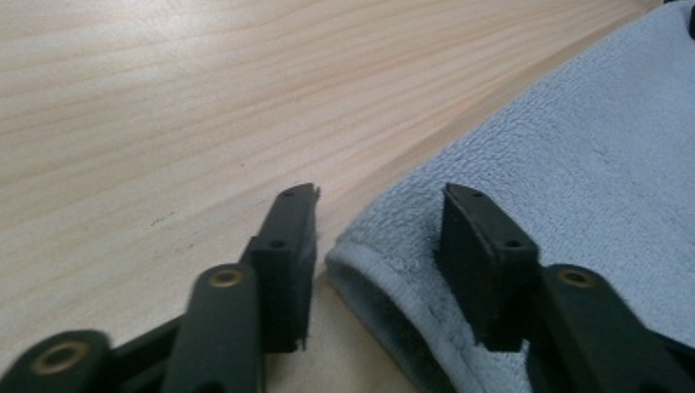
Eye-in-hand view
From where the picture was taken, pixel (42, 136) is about 107 mm away.
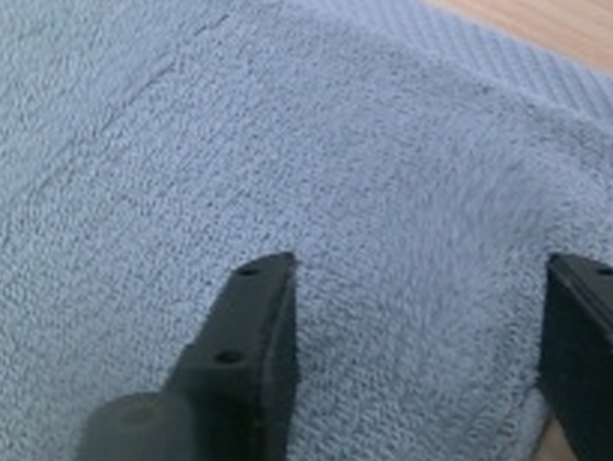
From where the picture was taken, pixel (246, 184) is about 134 mm away.
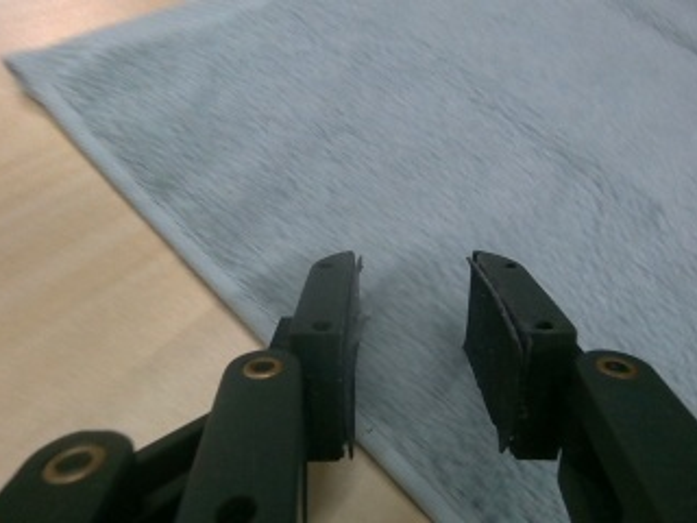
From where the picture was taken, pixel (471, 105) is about 200 mm away.
